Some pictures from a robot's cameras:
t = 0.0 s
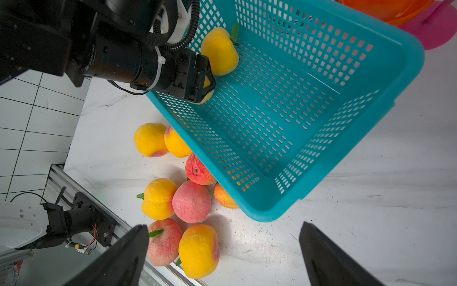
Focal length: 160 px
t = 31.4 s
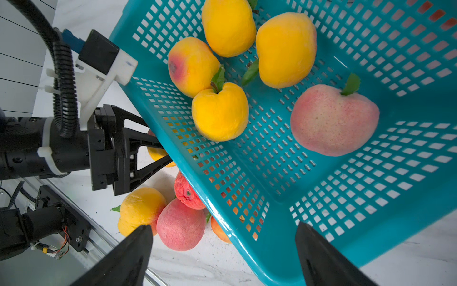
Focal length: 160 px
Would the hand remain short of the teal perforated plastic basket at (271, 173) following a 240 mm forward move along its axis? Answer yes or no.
no
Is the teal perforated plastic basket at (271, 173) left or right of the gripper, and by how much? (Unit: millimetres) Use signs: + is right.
+72
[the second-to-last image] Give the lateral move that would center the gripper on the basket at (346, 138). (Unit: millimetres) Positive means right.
+137
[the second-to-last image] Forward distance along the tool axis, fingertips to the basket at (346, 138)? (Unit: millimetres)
102
